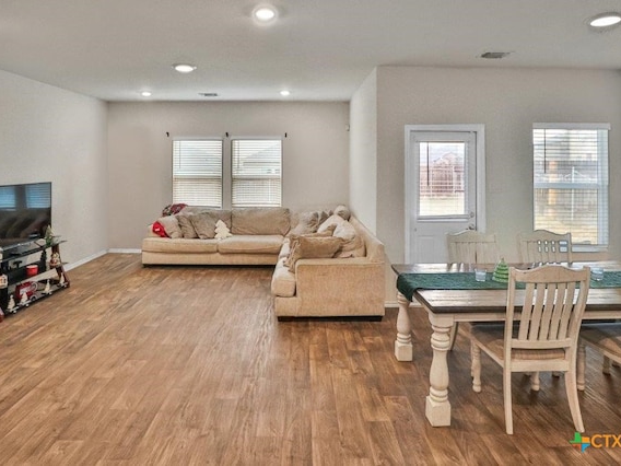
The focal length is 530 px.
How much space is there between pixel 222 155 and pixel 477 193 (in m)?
4.89

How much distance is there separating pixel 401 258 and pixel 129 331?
2728 mm

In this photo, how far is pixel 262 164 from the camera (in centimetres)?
908

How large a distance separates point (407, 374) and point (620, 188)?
3563 mm

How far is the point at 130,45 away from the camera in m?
4.78

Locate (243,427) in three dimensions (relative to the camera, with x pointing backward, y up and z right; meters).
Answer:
(-2.93, -1.06, -0.37)

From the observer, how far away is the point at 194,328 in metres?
4.84

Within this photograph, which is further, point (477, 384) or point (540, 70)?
point (540, 70)

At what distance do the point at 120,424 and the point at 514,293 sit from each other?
2.23 metres

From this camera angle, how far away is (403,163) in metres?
5.46

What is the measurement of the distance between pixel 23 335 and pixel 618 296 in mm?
4555

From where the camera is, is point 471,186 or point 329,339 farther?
point 471,186

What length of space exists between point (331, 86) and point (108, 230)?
4.74 meters

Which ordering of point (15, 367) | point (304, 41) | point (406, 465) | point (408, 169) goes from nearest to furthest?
point (406, 465) < point (15, 367) < point (304, 41) < point (408, 169)

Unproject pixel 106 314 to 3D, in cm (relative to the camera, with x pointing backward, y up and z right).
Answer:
(-533, -81, -202)

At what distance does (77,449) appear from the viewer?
2.68 meters

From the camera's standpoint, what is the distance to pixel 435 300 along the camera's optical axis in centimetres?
302

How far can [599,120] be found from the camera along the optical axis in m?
5.54

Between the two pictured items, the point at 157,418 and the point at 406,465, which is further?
the point at 157,418

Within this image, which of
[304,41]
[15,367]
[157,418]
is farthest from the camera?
[304,41]

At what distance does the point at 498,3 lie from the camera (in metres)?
3.50

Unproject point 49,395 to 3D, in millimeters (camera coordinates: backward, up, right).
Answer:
(-3340, -1007, -1616)

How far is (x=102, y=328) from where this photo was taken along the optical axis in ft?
15.8
